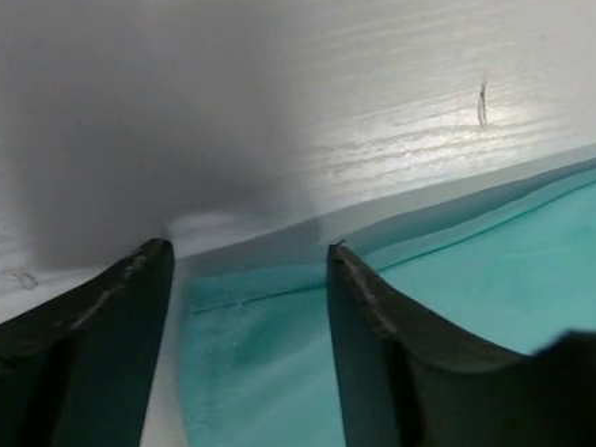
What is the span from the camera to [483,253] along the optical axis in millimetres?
195

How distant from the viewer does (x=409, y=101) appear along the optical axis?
0.154 m

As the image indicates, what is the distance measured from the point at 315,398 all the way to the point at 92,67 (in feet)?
0.467

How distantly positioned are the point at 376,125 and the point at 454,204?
4.4 cm

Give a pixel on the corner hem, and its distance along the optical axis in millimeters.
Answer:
(239, 313), 169 millimeters

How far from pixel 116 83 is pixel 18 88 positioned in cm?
2.2

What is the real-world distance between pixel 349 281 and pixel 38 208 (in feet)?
0.261

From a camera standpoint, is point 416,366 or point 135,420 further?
point 135,420

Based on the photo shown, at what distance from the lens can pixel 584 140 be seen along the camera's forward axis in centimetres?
18.7

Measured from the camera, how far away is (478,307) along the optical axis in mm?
210

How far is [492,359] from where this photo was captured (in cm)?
7.4

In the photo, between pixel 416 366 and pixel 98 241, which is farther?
pixel 98 241

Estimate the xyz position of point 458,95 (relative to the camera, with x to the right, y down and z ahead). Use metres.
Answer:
(0.048, -0.038, 0.160)

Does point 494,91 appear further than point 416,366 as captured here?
Yes

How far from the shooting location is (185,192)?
14.3cm

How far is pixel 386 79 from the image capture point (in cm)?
14.8

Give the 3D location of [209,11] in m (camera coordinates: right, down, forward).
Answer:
(-0.021, -0.050, 0.122)

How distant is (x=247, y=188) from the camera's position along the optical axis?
14.9 centimetres
